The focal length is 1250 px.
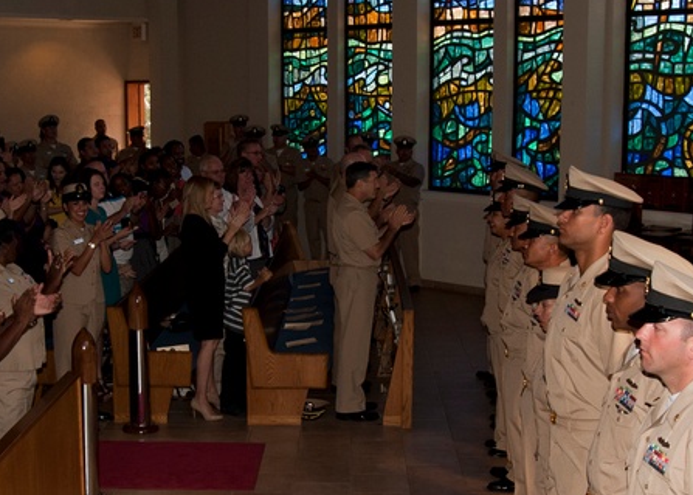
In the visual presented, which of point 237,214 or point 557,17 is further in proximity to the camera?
point 557,17

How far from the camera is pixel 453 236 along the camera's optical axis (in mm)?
13843

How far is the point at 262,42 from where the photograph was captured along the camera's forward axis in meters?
15.9

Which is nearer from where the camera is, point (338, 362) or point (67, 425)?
point (67, 425)

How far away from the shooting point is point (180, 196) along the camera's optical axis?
1082 centimetres

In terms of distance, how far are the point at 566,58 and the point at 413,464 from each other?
5686mm

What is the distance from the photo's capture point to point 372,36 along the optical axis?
1479 centimetres

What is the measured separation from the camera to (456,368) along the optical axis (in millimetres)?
10177

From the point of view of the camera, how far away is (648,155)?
12.1m

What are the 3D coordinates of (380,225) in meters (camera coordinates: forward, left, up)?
(8.69, -0.23, 0.15)

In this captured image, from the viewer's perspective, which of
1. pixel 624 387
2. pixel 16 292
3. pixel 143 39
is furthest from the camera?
pixel 143 39

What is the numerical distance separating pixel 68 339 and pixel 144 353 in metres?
0.57

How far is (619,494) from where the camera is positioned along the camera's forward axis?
4.01 m

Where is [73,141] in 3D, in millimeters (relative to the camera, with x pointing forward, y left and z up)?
(17900, 3957, 1527)

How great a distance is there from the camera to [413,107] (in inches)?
552

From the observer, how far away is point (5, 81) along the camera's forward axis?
55.3 ft

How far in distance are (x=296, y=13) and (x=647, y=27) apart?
16.9 ft

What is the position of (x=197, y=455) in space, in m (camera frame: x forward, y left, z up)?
(7.80, 0.94, -1.31)

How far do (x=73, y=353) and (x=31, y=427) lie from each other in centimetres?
111

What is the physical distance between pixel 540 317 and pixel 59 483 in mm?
2493

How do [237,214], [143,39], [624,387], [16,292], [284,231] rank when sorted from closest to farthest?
1. [624,387]
2. [16,292]
3. [237,214]
4. [284,231]
5. [143,39]

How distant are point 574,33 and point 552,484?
25.7 feet

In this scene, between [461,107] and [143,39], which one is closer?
[461,107]
